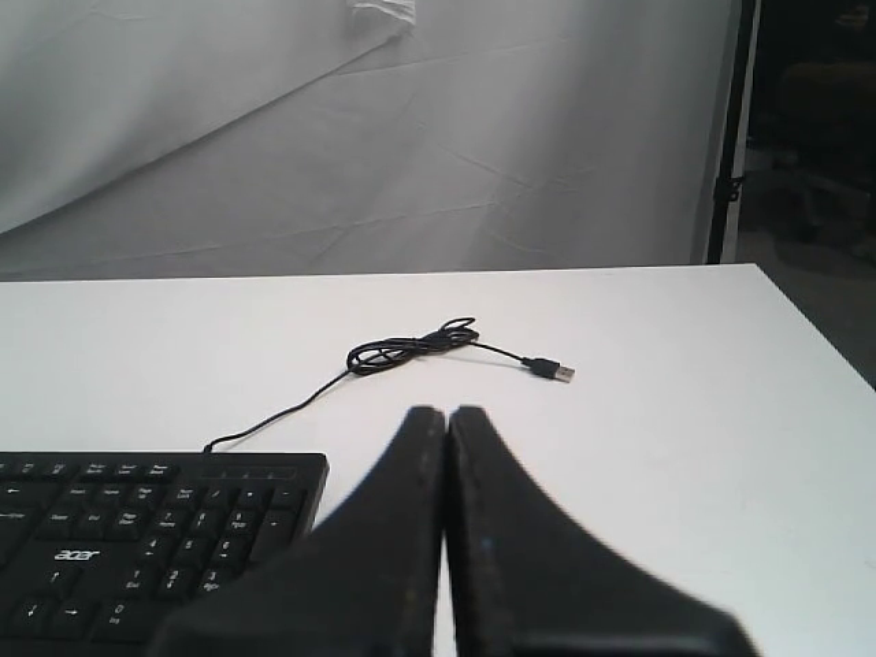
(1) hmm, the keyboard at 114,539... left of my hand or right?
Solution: left
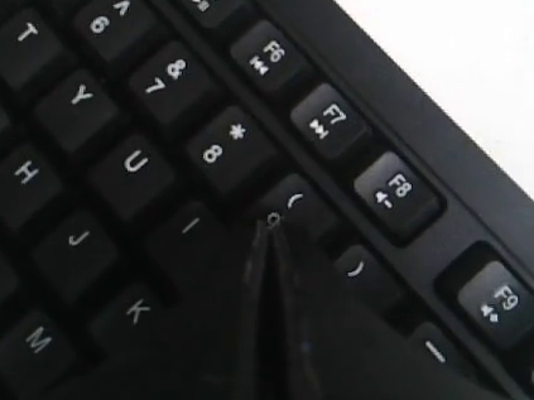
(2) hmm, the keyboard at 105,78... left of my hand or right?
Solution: left
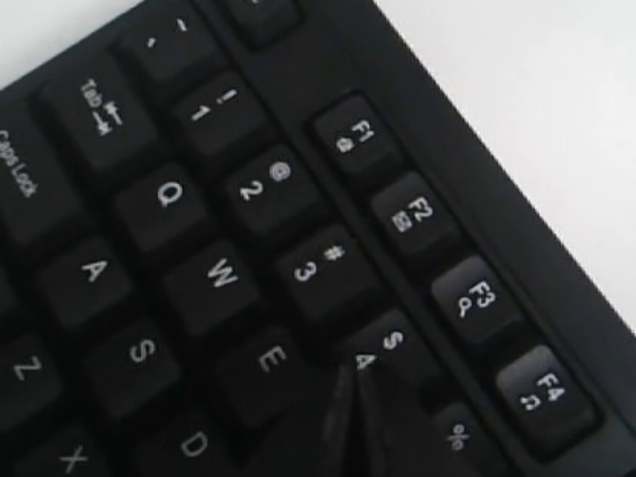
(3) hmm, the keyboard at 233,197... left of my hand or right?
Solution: left
